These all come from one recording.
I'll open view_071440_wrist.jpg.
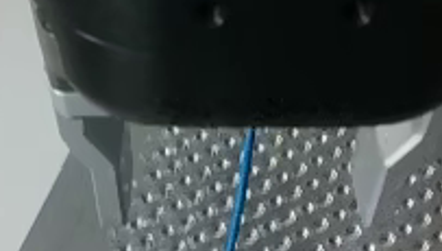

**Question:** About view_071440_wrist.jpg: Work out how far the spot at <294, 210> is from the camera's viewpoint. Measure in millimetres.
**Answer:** 414 mm

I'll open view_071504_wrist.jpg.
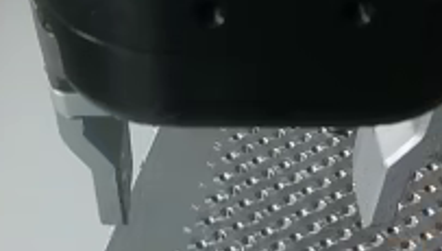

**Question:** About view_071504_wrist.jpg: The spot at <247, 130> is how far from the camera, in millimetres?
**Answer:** 506 mm

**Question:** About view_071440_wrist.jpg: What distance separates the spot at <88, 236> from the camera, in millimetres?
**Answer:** 397 mm

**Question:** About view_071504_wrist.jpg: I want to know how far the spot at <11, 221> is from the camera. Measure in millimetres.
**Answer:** 1407 mm

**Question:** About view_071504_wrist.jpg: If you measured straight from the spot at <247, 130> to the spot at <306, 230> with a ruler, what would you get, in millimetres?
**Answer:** 100 mm

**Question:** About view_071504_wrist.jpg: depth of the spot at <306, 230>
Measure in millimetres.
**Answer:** 441 mm

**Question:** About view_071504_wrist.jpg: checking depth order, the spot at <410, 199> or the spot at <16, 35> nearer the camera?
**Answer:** the spot at <410, 199>

